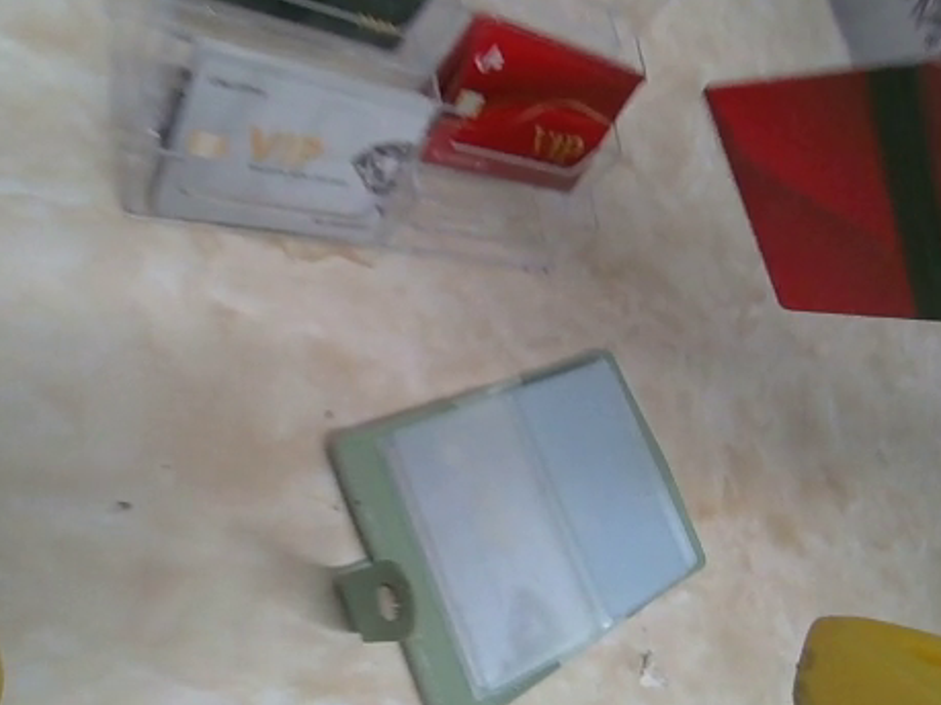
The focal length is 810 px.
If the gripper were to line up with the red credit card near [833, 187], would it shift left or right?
Right
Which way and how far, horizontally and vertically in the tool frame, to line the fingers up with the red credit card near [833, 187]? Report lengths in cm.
10.7 centimeters right and 2.3 centimeters up
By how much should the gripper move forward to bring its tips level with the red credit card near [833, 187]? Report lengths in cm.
~12.7 centimeters
